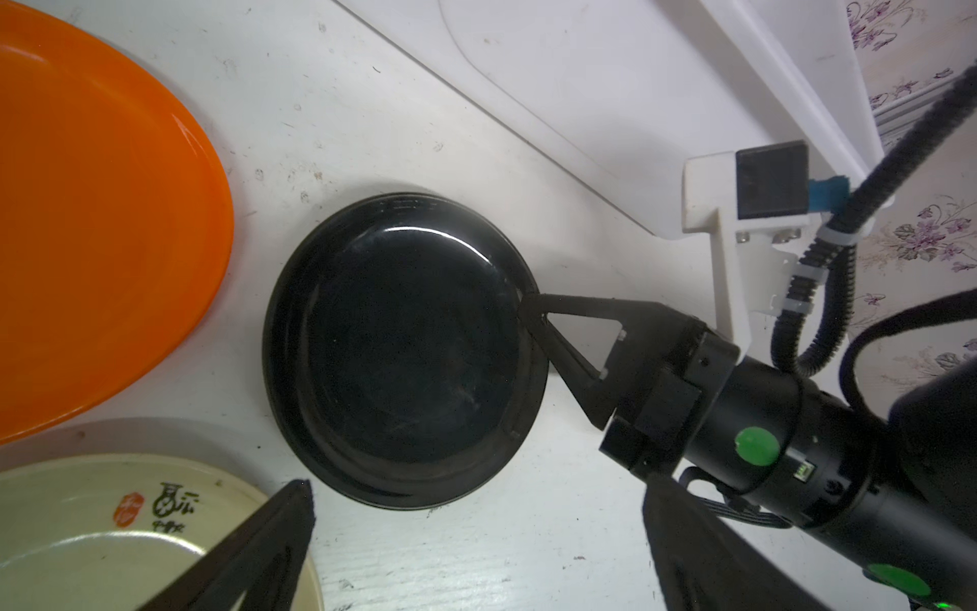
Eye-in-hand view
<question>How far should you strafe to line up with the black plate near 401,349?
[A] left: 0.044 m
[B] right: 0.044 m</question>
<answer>[A] left: 0.044 m</answer>
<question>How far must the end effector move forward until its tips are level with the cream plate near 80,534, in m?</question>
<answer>0.005 m.</answer>
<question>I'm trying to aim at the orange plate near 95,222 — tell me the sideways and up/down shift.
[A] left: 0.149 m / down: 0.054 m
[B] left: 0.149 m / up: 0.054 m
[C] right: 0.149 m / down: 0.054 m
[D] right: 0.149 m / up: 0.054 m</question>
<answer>[B] left: 0.149 m / up: 0.054 m</answer>
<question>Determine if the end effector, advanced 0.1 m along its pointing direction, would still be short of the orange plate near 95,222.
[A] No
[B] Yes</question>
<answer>[A] No</answer>
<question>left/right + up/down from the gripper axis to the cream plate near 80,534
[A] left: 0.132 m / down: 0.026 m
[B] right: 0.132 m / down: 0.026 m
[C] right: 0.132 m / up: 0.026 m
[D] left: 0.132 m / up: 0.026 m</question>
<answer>[A] left: 0.132 m / down: 0.026 m</answer>
